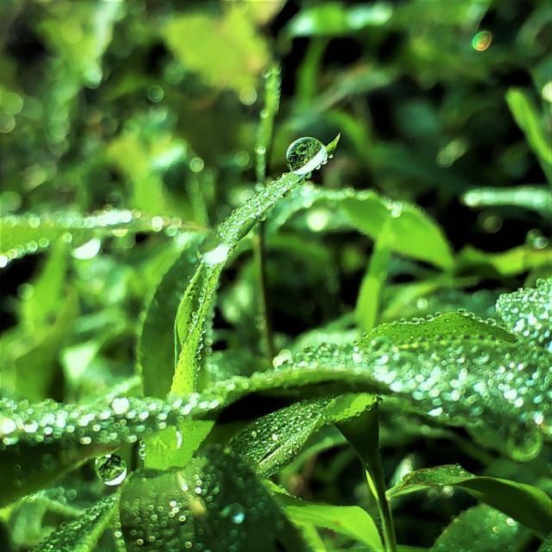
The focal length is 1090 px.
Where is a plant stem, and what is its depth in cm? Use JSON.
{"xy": [261, 181], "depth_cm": 8.9}
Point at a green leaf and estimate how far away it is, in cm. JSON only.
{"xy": [376, 221], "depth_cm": 9.8}
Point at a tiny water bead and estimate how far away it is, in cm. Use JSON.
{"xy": [306, 155], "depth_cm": 7.7}
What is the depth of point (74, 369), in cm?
11.9
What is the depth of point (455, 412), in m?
0.059
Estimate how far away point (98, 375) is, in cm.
11.7
